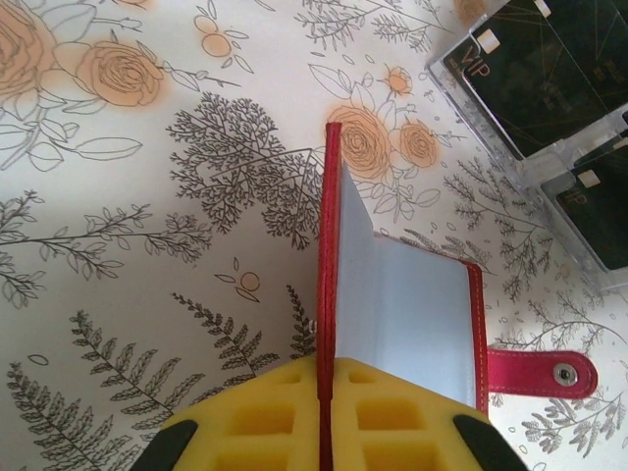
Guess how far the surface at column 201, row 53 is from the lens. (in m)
Approximately 0.159 metres.
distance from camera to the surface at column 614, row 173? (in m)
Approximately 0.233 metres.
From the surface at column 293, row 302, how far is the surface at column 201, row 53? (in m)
0.110 metres
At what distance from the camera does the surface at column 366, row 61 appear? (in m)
Depth: 0.208 metres.
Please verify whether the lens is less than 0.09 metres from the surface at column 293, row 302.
no
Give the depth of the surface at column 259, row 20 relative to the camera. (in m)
About 0.178 metres from the camera.
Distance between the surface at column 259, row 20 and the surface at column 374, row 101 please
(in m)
Around 0.069 metres, point to point.
